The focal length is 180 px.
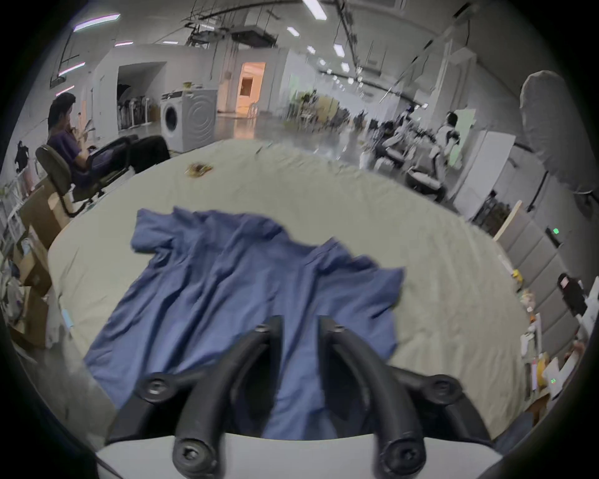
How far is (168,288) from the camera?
0.695 feet

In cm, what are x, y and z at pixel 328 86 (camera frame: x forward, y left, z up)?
(466.3, -101.0, 543.7)

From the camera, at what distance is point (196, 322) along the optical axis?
195 millimetres

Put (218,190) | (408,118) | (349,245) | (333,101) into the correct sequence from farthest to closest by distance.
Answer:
(333,101) > (408,118) > (218,190) > (349,245)

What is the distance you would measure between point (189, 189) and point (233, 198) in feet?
0.47

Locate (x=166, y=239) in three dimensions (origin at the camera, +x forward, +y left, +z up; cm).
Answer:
(26.1, 23.9, 0.3)

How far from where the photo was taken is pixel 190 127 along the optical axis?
63.50 inches

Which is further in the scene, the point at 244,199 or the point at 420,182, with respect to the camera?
the point at 420,182

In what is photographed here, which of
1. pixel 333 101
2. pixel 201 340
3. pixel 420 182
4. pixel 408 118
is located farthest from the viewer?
pixel 333 101

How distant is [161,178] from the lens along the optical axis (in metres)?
0.45

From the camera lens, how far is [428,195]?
2239mm

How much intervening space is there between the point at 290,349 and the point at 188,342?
134 millimetres

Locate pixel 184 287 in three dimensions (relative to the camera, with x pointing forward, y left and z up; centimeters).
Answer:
(22.6, 17.3, -7.0)

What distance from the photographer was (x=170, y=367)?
14.1 centimetres

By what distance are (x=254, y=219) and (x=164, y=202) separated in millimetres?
269

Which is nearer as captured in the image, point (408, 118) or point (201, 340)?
point (201, 340)

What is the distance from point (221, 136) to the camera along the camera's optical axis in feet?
9.40

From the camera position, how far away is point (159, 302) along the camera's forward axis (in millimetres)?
191

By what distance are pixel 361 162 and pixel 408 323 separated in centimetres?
337.5

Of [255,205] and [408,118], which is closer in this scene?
[255,205]

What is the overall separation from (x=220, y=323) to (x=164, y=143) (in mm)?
1196

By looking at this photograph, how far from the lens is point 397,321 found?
25.9cm

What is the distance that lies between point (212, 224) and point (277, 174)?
33.8 cm
